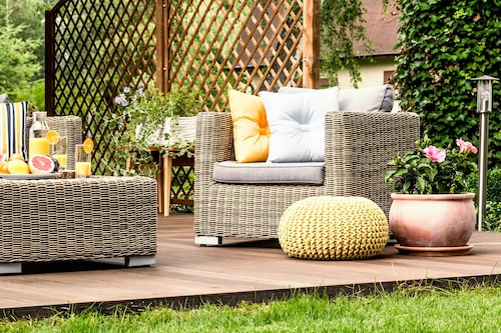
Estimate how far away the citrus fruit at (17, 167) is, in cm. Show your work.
Edge pixels: (7, 166), (28, 166)
Actual span ≈ 8.0 cm
Span in pixels = 28 − 7 = 21 px
Focal length ≈ 1590 px
Depth = focal length × actual span ÷ span in pixels = 1590 × 8.0 ÷ 21 = 605.7 cm
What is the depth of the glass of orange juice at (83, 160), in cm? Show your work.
Edge pixels: (82, 144), (82, 177)
Actual span ≈ 12.7 cm
Span in pixels = 177 − 144 = 33 px
Depth = focal length × actual span ÷ span in pixels = 1590 × 12.7 ÷ 33 = 611.9 cm
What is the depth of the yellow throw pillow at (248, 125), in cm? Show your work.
Edge pixels: (245, 92), (254, 162)
Actual span ≈ 33.5 cm
Span in pixels = √((254 − 245)² + (162 − 92)²) = 71 px
Depth = focal length × actual span ÷ span in pixels = 1590 × 33.5 ÷ 71 = 750.2 cm
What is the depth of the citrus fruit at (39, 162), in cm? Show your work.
Edge pixels: (28, 164), (54, 164)
Actual span ≈ 9.9 cm
Span in pixels = 54 − 28 = 26 px
Depth = focal length × actual span ÷ span in pixels = 1590 × 9.9 ÷ 26 = 605.4 cm
